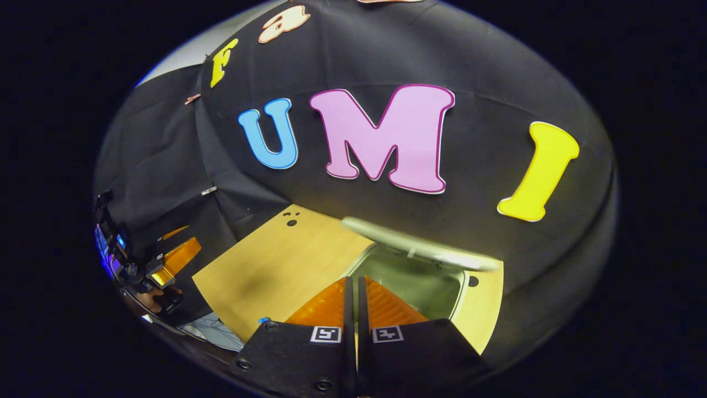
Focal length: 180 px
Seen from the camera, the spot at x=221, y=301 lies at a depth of 42.1 centimetres.
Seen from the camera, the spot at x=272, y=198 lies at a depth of 96.3 centimetres.
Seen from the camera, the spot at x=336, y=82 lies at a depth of 34.3 centimetres.
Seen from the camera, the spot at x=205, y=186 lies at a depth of 77.4 centimetres.
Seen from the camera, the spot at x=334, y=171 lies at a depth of 55.5 centimetres.
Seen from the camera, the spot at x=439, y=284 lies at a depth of 31.6 centimetres.
